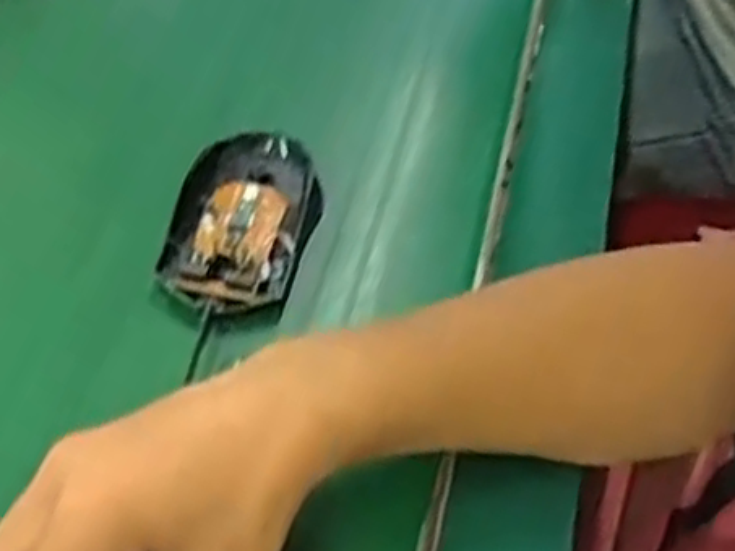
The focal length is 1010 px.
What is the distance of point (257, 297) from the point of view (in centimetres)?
44.7

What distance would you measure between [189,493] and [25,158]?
0.70m

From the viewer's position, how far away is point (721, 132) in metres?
0.86

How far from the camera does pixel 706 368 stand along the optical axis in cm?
41.2

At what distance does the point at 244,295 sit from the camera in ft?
1.47

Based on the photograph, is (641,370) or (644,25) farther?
(644,25)

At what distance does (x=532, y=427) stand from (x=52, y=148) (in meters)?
0.69

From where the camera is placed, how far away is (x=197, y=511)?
0.31 m

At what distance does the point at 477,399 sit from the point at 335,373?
0.06m

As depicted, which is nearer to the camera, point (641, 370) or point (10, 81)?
point (641, 370)

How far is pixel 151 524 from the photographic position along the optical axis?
30.6cm

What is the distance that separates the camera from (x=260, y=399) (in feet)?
1.08

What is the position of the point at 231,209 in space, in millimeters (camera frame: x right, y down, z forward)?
(-65, -31, 479)

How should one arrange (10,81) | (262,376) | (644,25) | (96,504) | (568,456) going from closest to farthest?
1. (96,504)
2. (262,376)
3. (568,456)
4. (644,25)
5. (10,81)

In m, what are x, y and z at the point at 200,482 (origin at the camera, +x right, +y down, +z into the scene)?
(-0.051, 0.064, 0.310)

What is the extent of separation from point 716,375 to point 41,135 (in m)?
0.70

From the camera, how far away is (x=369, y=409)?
33.8cm

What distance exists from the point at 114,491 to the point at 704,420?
0.794 feet

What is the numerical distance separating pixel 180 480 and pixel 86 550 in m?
0.03

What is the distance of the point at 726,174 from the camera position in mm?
894

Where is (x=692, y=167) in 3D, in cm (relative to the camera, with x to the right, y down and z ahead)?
(28.3, -9.4, 88.9)

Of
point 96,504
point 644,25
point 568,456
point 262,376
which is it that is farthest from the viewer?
point 644,25

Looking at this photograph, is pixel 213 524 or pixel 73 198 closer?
pixel 213 524
